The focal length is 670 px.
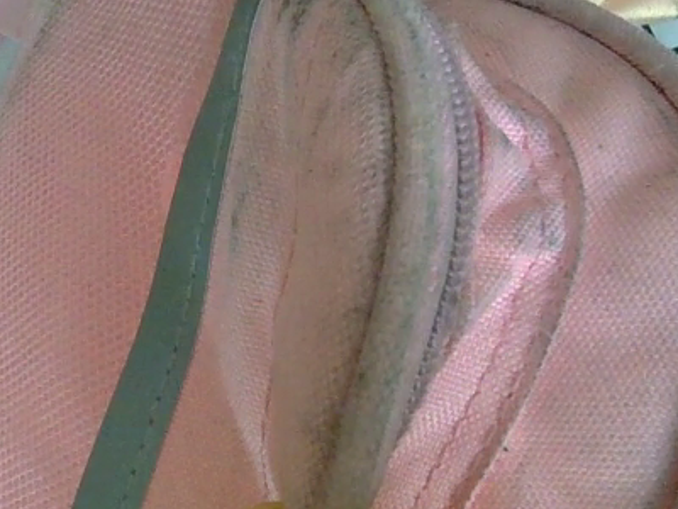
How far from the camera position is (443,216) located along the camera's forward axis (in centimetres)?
7.5

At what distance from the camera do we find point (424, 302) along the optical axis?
73 mm

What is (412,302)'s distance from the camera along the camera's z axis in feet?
0.238

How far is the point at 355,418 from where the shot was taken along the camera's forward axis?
0.071 metres

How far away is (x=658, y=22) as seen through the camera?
0.357 m

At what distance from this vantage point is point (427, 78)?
0.078 meters
